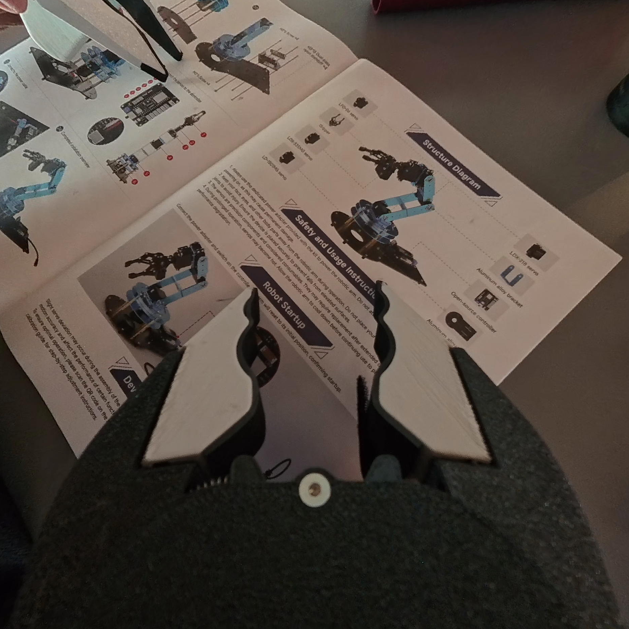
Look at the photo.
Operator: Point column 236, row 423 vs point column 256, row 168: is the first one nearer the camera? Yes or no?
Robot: yes
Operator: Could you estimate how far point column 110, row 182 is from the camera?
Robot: The distance between the camera and point column 110, row 182 comes out to 180 millimeters.
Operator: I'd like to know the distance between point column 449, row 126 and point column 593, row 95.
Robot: Measured in 3D, the distance from point column 449, row 126 to point column 593, row 95 is 98 millimeters.
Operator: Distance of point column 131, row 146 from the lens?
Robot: Seen from the camera, point column 131, row 146 lies at a depth of 187 millimeters.
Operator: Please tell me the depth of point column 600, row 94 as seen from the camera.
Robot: Measured from the camera, point column 600, row 94 is 177 millimeters away.
